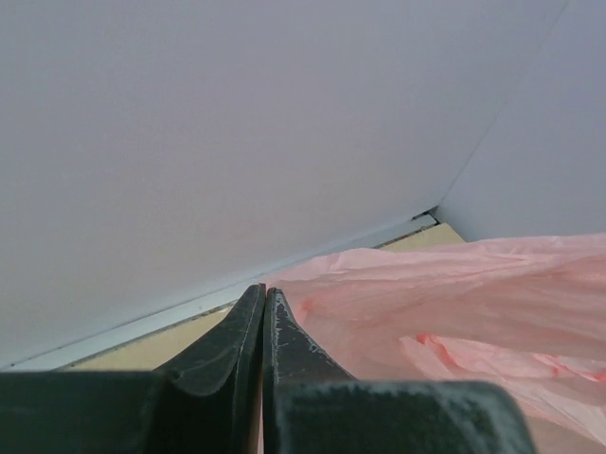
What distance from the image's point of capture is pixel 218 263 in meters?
0.486

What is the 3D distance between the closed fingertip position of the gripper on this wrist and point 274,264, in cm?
41.1

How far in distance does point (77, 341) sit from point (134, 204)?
19.7 cm

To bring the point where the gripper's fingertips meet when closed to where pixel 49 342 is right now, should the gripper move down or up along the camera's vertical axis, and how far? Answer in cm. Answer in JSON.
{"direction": "down", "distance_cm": 9.8}

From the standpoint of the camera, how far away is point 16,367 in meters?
0.406

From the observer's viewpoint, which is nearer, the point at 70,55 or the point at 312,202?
the point at 70,55

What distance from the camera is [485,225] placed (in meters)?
0.664

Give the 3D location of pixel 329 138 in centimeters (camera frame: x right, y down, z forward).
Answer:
(2.7, -9.3, 43.1)

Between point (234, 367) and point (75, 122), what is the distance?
0.852ft

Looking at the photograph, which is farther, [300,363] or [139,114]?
[139,114]

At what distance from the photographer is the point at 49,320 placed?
397 mm

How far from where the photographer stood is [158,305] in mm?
480

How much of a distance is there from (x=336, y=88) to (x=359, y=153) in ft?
0.364

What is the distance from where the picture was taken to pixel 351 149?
1.534 feet

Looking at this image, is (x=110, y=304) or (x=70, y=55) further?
(x=110, y=304)

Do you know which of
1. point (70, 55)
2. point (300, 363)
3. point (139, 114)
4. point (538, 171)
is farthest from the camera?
point (538, 171)

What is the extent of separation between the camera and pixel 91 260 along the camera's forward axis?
1.214ft

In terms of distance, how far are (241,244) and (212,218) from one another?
0.238 ft

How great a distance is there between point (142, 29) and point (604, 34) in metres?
0.500

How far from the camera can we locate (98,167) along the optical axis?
30.7cm

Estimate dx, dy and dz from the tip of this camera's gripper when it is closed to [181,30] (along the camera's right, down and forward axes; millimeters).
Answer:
(-67, -156, 119)

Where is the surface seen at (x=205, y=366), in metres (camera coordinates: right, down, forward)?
(-0.019, 0.027, 0.078)

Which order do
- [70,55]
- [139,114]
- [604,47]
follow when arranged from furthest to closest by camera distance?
[604,47]
[139,114]
[70,55]

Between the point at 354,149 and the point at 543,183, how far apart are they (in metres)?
0.291

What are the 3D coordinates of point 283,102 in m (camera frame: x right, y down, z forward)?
(-0.018, -0.110, 0.360)

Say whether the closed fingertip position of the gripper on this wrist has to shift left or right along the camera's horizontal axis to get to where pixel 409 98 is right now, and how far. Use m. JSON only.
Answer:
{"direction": "right", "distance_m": 0.132}

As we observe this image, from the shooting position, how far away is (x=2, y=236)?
30.2 cm
